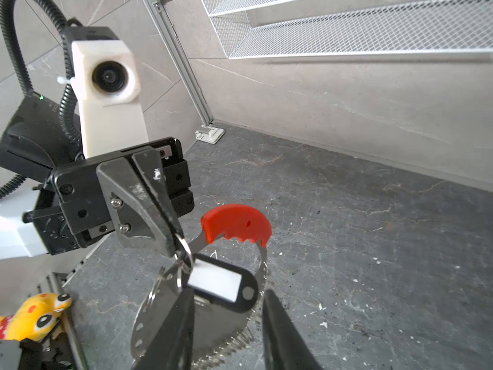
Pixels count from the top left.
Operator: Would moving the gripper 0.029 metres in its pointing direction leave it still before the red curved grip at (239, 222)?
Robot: Yep.
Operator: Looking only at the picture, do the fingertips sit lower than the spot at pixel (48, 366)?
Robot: Nope.
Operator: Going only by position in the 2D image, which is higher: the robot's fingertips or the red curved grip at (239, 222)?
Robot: The red curved grip at (239, 222).
